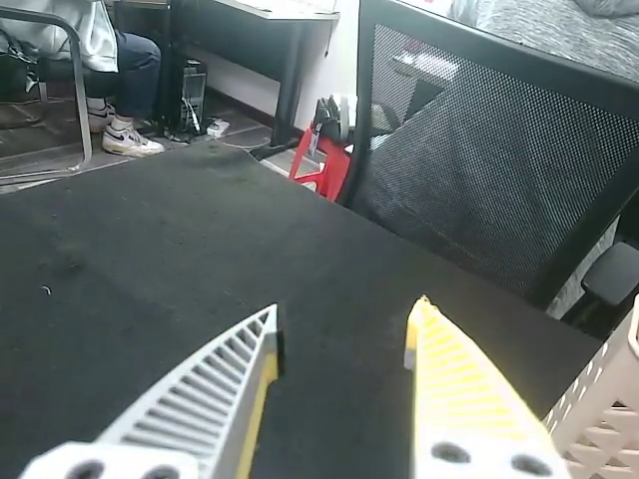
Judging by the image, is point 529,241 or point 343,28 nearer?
point 529,241

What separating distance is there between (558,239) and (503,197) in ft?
0.30

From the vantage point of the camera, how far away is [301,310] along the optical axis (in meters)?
0.41

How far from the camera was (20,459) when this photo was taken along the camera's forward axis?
25.7 cm

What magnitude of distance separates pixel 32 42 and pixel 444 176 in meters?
1.34

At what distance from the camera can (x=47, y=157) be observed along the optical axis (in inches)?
65.61

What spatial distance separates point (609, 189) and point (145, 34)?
176.3 centimetres

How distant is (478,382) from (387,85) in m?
0.65

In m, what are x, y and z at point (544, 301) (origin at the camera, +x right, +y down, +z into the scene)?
(0.354, 0.101, 0.684)

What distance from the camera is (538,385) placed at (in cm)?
40.3

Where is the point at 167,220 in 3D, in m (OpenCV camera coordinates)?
(-0.147, -0.015, 0.471)

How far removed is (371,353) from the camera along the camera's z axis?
0.39 meters

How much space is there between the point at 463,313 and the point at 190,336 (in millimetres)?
271

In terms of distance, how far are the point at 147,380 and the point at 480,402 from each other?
0.889 feet

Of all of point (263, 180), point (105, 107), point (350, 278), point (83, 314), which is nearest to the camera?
point (83, 314)

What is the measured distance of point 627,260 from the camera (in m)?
0.76

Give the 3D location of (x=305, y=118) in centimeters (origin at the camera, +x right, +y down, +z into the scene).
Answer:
(-1.9, -58.7, 229.1)

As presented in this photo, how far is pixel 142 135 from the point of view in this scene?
6.230 feet

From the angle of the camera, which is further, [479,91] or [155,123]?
[155,123]

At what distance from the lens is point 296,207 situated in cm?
55.0

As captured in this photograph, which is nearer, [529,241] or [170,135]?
[529,241]

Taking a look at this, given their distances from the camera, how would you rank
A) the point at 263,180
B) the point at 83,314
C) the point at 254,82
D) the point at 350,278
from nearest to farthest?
the point at 83,314 < the point at 350,278 < the point at 263,180 < the point at 254,82

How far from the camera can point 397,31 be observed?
2.067ft
